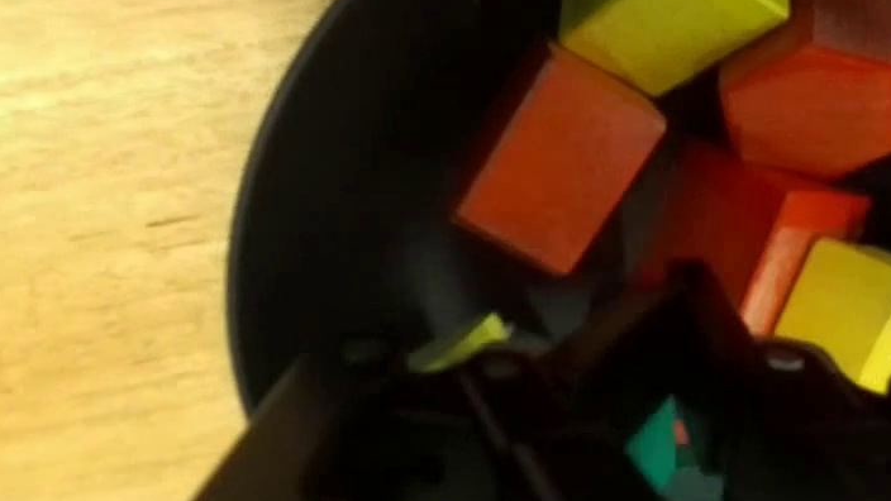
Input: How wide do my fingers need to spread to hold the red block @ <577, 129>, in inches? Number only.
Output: 1.2
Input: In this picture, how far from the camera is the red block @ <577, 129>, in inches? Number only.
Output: 7.4
